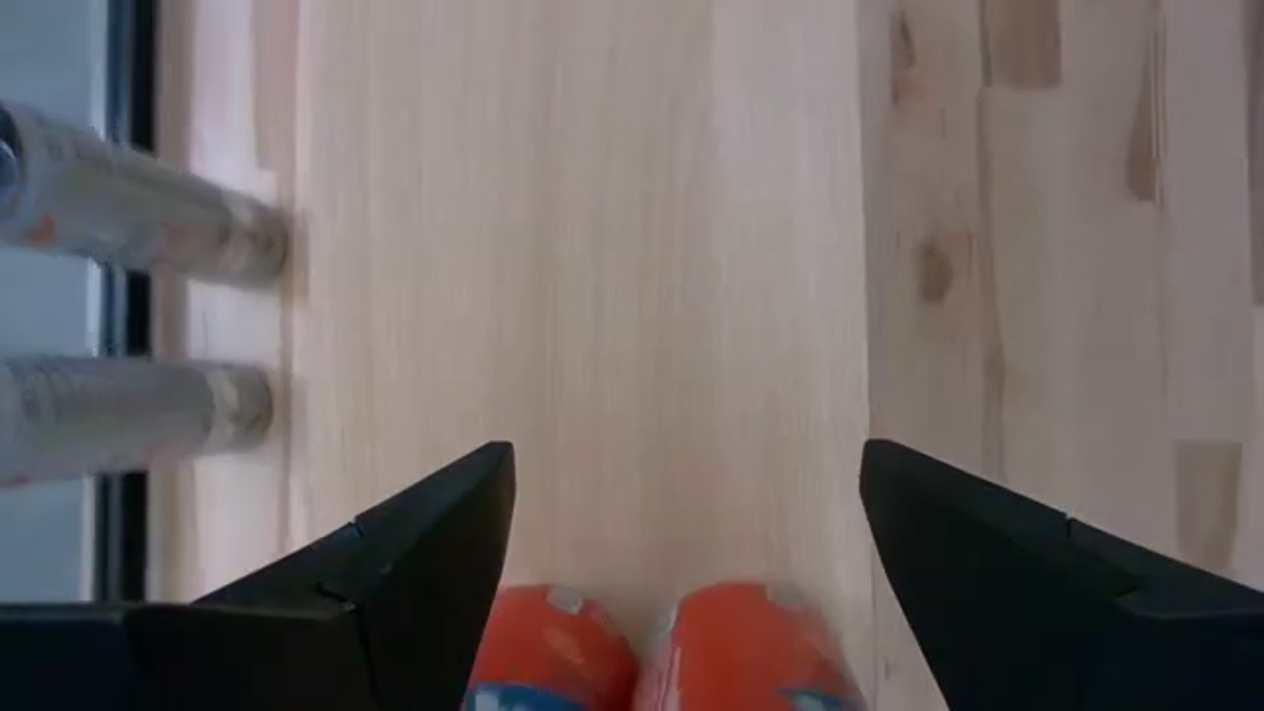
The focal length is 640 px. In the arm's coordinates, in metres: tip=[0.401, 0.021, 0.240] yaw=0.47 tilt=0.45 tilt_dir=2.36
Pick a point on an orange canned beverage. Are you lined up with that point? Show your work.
Orange canned beverage: at (555, 664)
Where the gripper would land: (715, 442)
Offset right in the picture ≈ -0.042 m
Offset up in the picture ≈ -0.058 m
Picture right, in the arm's axes = (cos(yaw), sin(yaw)) = (cos(0.47), sin(0.47)) = (0.892, 0.453)
Picture up, in the arm's axes = (-sin(yaw), cos(yaw)) = (-0.453, 0.892)
Move = offset right · picture right + offset up · picture up = -0.042 · (0.892, 0.453) + (-0.058) · (-0.453, 0.892) = (-0.011, -0.071) m
Target = tip + move = (0.401, 0.021) + (-0.011, -0.071) = (0.390, -0.050) m
Length of the move = √((-0.011)² + (-0.071)²) = 0.072 m
Lined up (within 0.02 m)? 0.072 ≥ 0.02, so no
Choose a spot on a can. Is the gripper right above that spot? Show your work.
Can: at (99, 204)
Where the gripper would land: (715, 442)
Offset right in the picture ≈ -0.260 m
Offset up in the picture ≈ 0.100 m
Picture right, in the arm's axes = (cos(yaw), sin(yaw)) = (cos(0.47), sin(0.47)) = (0.892, 0.453)
Picture up, in the arm's axes = (-sin(yaw), cos(yaw)) = (-0.453, 0.892)
Move = offset right · picture right + offset up · picture up = -0.260 · (0.892, 0.453) + 0.100 · (-0.453, 0.892) = (-0.277, -0.029) m
Target = tip + move = (0.401, 0.021) + (-0.277, -0.029) = (0.124, -0.008) m
Length of the move = √((-0.277)² + (-0.029)²) = 0.279 m
Lined up (within 0.02 m)? 0.279 ≥ 0.02, so no
